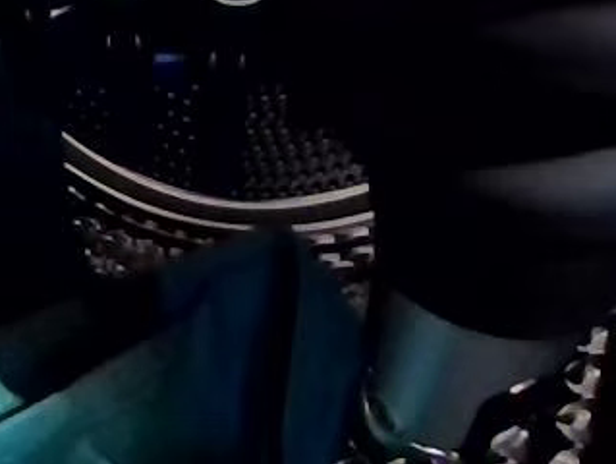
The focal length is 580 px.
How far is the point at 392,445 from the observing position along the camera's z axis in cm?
10.6

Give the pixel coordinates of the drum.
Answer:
(539, 457)

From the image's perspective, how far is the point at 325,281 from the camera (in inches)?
4.11

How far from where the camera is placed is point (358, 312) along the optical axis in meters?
0.111

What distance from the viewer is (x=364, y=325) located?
0.103 meters

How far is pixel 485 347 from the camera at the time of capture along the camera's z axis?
7.6 cm

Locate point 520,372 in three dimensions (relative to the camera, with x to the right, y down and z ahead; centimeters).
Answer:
(2.7, 1.8, 8.0)

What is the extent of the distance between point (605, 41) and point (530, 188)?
1.6 cm

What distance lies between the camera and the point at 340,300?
0.106 m

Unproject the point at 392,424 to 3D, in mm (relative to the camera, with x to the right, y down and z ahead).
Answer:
(14, 33, 104)

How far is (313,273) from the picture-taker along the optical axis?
103 mm

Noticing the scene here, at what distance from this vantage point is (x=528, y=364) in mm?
79
